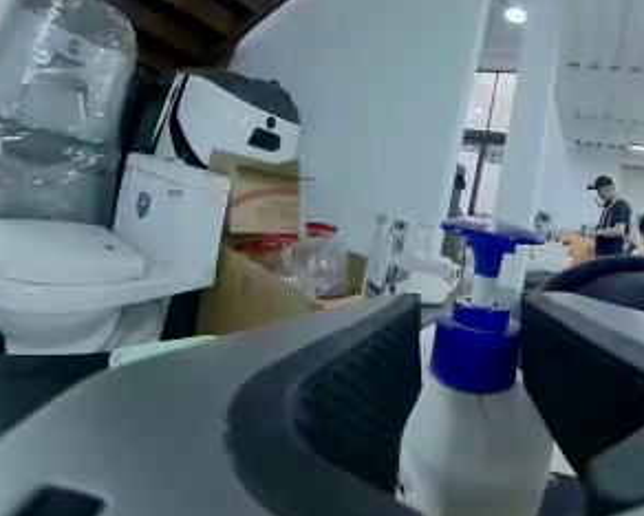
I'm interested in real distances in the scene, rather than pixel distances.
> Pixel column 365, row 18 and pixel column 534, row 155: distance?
1.27 m
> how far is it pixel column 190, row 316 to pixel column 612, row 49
3.73 m
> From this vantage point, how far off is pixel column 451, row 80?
1.13 m
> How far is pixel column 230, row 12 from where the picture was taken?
1.86 m
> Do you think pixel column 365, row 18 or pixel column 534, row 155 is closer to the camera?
pixel column 365, row 18
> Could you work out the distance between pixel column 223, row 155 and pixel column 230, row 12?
1.35 m
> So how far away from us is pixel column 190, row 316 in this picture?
1.27 m
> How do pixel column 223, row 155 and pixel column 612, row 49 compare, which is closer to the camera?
pixel column 223, row 155
